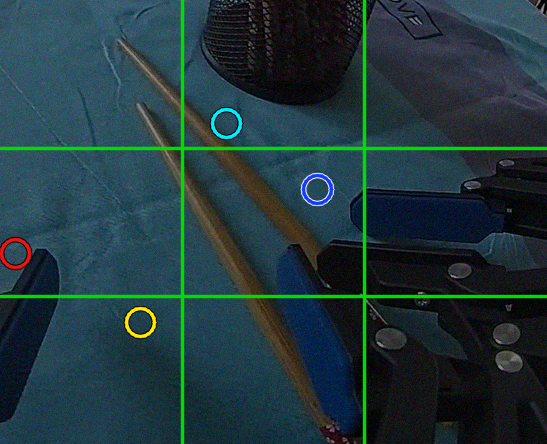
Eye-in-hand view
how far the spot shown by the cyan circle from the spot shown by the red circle Roughly 10.0cm.
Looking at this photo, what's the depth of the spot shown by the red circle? Roughly 12.1cm.
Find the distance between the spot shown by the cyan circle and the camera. Roughly 17.7cm.
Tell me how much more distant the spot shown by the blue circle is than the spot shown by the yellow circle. Roughly 4.8cm.
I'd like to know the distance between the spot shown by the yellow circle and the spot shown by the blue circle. Roughly 8.6cm.
